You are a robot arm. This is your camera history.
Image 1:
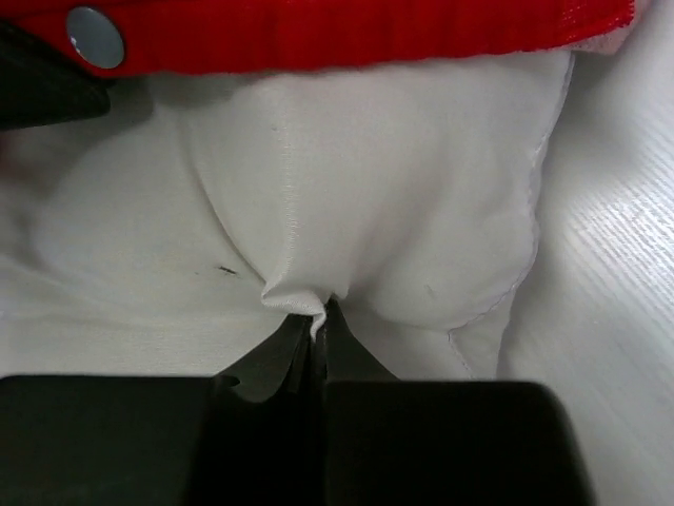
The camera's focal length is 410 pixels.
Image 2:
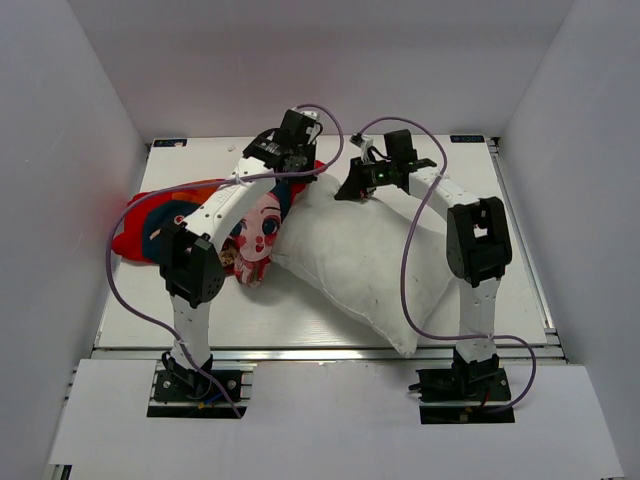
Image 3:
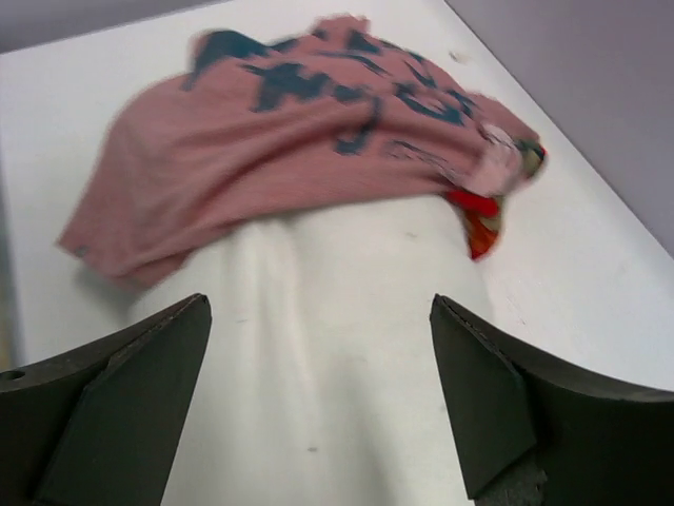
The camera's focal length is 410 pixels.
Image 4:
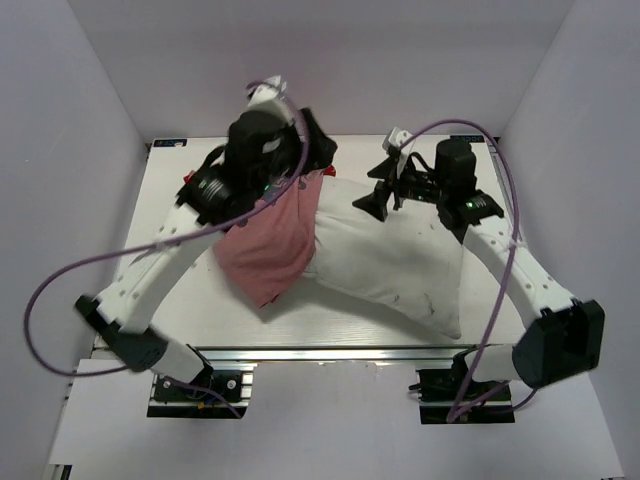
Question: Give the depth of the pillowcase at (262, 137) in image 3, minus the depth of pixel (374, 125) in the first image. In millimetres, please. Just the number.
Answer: 176

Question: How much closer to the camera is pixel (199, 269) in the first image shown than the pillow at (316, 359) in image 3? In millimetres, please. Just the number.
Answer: 87

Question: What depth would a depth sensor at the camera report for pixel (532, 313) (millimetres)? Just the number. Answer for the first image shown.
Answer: 203

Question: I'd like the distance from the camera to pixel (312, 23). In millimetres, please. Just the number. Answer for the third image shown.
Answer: 633

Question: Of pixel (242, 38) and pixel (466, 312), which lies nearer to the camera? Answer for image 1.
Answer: pixel (242, 38)

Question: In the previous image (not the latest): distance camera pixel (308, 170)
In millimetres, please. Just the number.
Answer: 292

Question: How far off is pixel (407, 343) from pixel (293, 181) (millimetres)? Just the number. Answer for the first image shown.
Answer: 79

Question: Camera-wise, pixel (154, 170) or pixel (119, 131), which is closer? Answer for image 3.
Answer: pixel (154, 170)

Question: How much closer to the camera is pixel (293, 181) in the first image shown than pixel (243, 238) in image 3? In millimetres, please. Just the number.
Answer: 157

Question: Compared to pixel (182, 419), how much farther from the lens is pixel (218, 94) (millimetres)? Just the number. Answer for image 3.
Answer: 210

